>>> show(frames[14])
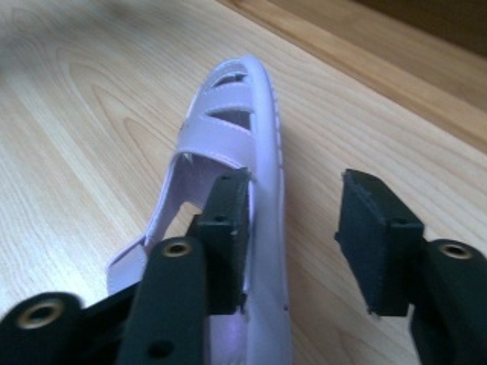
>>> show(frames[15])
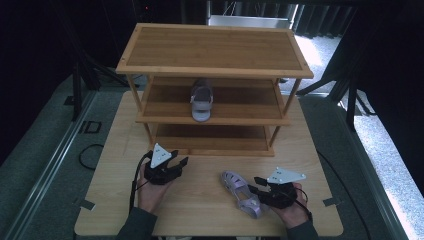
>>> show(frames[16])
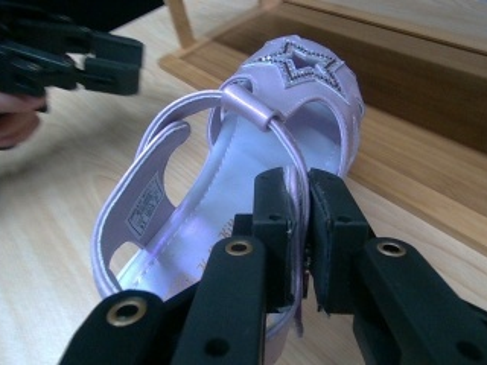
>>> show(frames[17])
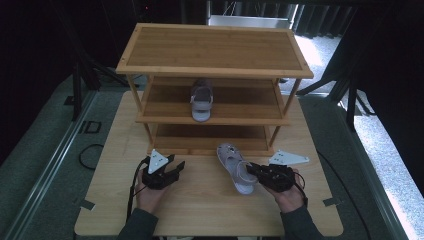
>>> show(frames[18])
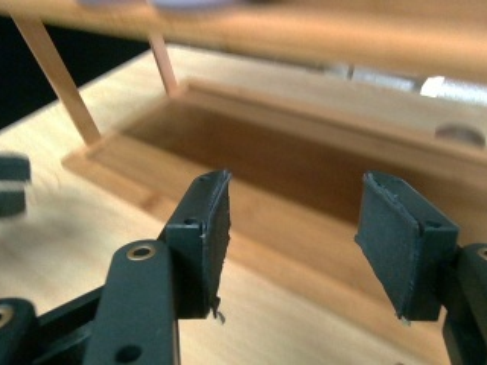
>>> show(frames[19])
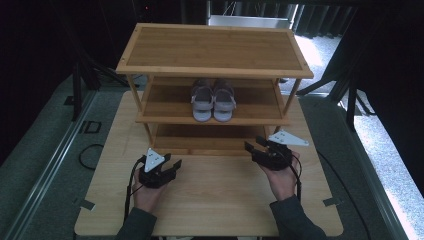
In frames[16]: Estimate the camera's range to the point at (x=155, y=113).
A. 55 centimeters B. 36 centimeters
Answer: B. 36 centimeters
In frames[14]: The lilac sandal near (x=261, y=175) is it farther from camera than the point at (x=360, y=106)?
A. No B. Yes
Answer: A. No
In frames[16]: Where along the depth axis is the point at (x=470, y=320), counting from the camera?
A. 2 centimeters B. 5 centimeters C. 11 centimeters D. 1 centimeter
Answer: B. 5 centimeters
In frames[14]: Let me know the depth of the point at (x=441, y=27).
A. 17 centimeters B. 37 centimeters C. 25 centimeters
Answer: C. 25 centimeters
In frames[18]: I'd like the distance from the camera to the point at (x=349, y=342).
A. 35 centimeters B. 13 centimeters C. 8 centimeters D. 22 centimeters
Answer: D. 22 centimeters
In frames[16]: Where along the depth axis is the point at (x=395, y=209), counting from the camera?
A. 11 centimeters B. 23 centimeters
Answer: B. 23 centimeters
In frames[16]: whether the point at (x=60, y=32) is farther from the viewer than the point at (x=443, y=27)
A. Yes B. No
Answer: B. No
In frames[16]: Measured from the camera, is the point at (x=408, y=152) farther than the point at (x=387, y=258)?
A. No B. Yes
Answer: B. Yes
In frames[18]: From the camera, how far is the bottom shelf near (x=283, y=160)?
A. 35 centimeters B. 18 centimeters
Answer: A. 35 centimeters
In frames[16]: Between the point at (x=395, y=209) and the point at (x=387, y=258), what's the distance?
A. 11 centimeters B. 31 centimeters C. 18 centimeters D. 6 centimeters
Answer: C. 18 centimeters
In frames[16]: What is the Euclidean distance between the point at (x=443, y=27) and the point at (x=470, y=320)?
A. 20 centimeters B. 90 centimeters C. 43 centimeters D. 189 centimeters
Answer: C. 43 centimeters
